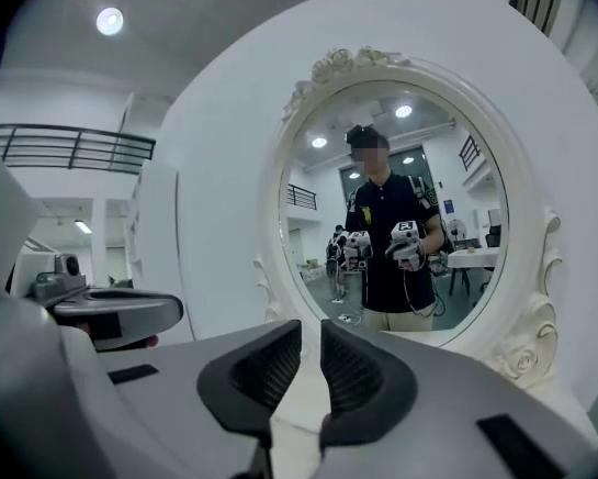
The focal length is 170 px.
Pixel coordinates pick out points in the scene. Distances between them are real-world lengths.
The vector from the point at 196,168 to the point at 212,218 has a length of 14.0 in.
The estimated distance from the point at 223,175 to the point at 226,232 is 8.7 in.
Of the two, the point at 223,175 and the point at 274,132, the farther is the point at 223,175.
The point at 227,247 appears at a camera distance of 23.1 in.
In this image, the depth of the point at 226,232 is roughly 23.0 in.
